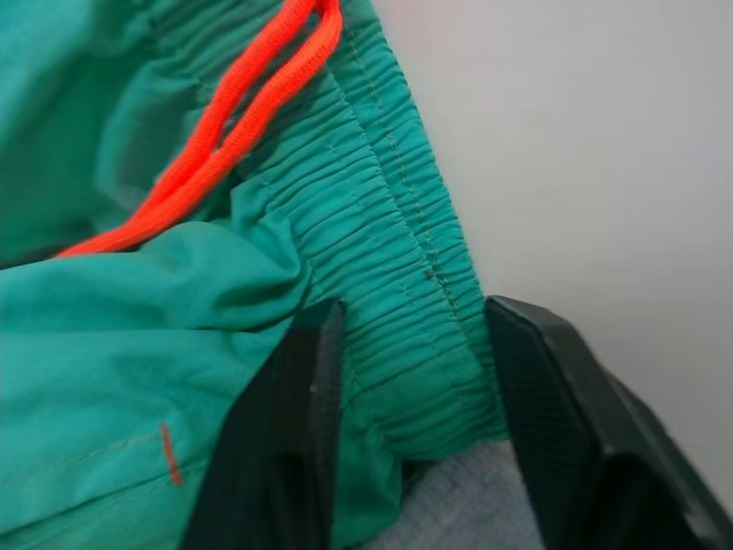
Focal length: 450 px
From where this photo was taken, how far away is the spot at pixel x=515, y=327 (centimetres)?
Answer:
Roughly 8.3cm.
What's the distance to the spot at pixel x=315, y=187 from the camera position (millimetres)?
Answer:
Roughly 97mm from the viewpoint.
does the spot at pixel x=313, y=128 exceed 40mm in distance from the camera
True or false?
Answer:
True.
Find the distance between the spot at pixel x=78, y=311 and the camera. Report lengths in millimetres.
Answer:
The depth is 96mm.
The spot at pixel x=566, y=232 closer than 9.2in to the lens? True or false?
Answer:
True.
